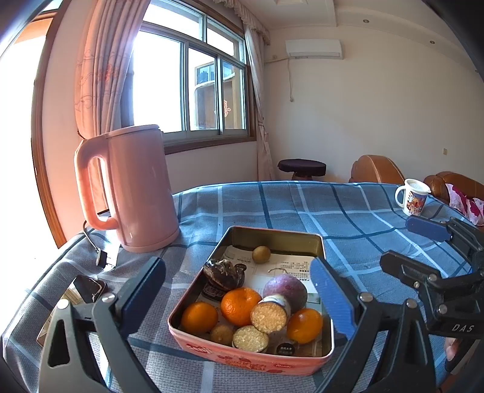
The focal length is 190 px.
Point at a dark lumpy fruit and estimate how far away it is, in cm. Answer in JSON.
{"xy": [222, 274], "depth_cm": 18.2}
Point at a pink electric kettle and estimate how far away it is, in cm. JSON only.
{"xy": [143, 219], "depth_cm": 30.0}
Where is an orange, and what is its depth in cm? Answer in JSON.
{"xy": [237, 303], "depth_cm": 16.9}
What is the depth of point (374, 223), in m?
0.36
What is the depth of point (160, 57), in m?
0.97
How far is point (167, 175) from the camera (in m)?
0.34
